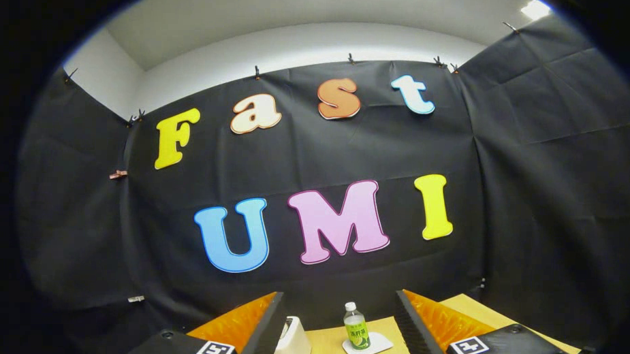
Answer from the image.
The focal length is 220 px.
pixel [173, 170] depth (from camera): 954mm
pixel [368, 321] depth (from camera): 720mm
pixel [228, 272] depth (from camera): 820mm
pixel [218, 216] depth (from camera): 878mm
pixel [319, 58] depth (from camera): 1077mm
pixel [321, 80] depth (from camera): 1003mm
